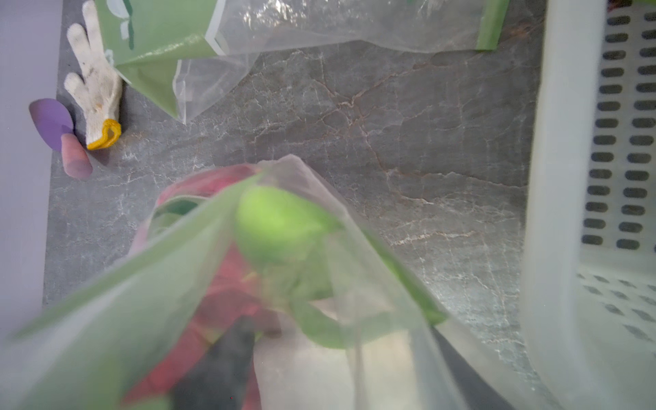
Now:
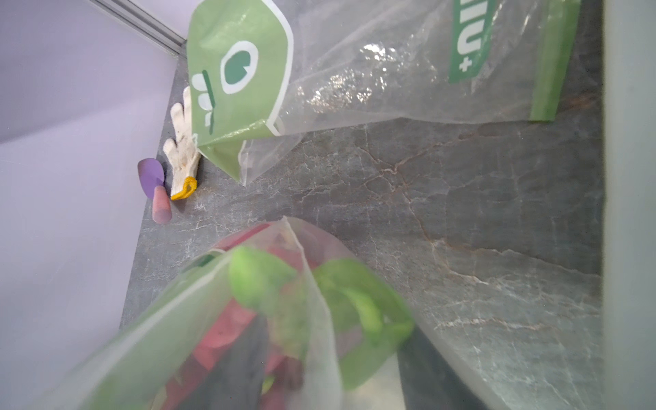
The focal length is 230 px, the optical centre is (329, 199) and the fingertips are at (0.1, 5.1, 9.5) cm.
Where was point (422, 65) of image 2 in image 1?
out of view
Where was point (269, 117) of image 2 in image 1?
[208, 29]
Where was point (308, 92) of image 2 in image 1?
[254, 4]
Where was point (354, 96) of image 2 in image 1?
[309, 12]
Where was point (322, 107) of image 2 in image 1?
[272, 22]
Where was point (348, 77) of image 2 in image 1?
out of view
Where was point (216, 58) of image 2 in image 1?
out of view
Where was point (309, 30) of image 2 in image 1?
out of view
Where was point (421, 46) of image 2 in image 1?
out of view
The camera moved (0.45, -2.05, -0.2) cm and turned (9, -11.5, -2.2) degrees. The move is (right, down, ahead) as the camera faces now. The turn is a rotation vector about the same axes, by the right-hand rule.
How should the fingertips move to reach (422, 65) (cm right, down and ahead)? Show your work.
Same point in image 1: out of view, so can't triangulate
Estimated depth ~ 14.3 cm
Right of the camera ~ 5.8 cm
Down from the camera ~ -7.7 cm
Offset = (right, down, depth) - fingertips = (5.8, -7.7, 14.3) - (0.1, 5.1, 9.5) = (5.7, -12.8, 4.8) cm
Between the fingers? no
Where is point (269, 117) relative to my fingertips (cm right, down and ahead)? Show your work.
Same point in image 1: (208, 29)
Lens distortion: small, but non-square pixels can throw off triangulation
Estimated depth ~ 17.3 cm
Right of the camera ~ -4.5 cm
Down from the camera ~ -5.8 cm
Offset = (right, down, depth) - fingertips = (-4.5, -5.8, 17.3) - (0.1, 5.1, 9.5) = (-4.6, -10.9, 7.8) cm
Between the fingers? no
